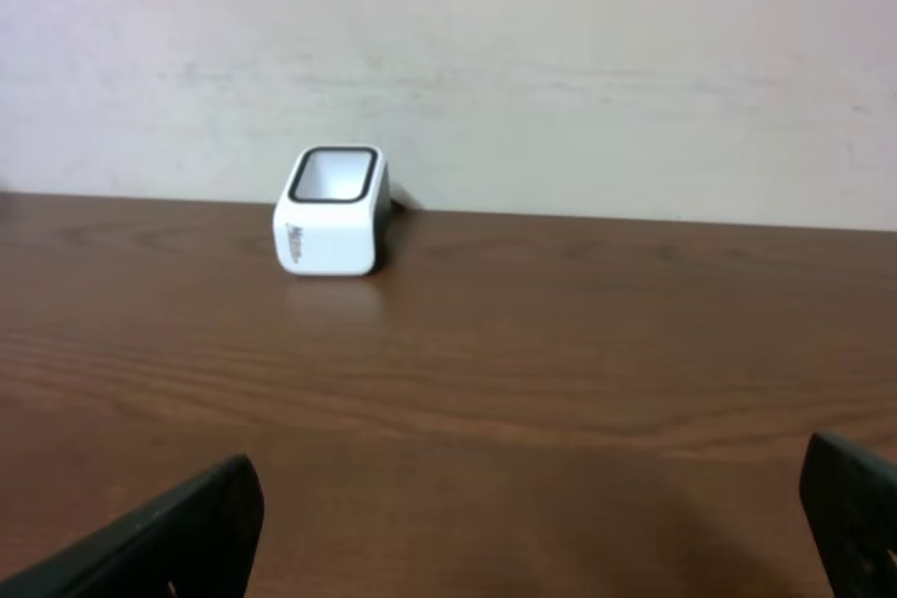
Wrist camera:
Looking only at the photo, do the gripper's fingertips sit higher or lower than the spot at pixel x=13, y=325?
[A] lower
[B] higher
A
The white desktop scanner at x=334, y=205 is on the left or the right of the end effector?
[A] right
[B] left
B
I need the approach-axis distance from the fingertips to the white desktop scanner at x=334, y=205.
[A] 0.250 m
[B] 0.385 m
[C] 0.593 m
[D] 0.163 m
B
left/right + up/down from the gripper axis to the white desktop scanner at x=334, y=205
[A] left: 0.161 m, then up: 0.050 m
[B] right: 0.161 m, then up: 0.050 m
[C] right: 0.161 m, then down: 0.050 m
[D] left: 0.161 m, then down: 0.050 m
D
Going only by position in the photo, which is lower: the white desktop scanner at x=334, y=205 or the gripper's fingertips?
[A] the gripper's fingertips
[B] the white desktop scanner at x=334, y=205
A
